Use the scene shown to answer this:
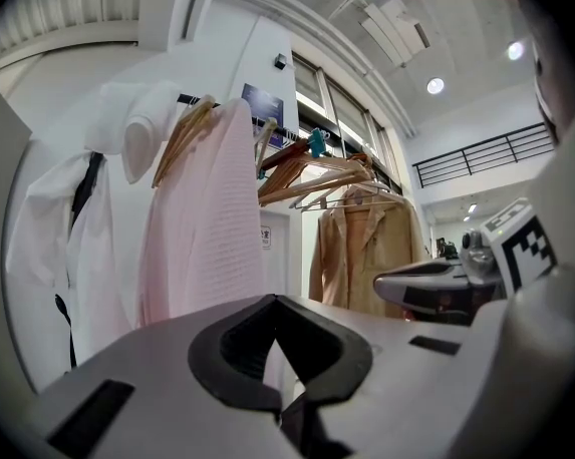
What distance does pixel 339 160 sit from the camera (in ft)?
1.137

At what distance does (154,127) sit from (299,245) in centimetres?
77.2

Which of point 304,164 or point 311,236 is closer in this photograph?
point 304,164

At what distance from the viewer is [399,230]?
0.539 m

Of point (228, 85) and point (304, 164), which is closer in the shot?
point (304, 164)

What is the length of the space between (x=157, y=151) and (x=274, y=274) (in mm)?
688

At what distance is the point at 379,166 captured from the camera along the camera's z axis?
2.396m

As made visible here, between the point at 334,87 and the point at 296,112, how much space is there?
292.5cm

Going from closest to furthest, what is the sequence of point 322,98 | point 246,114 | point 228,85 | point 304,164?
point 246,114 < point 304,164 < point 228,85 < point 322,98

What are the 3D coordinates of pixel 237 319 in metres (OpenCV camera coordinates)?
(-0.026, 0.049, 0.073)

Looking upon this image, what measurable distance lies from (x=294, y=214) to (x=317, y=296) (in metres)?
0.453

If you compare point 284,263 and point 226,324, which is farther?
point 284,263

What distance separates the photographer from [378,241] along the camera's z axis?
1.938 ft

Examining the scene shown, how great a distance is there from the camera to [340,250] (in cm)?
69.5

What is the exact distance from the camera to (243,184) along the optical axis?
135 mm

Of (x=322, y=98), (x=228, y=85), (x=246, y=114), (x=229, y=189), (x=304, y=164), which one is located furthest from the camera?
(x=322, y=98)

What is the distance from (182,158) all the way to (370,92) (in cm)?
445.6

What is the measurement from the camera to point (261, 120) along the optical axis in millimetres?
406

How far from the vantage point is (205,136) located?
175 mm

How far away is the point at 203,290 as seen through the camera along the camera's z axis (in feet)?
0.340

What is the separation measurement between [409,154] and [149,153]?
5592 millimetres

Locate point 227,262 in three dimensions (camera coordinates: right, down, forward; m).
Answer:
(-0.048, 0.027, 0.115)

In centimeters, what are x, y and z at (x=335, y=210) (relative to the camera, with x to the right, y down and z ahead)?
(23.6, -8.9, 72.8)
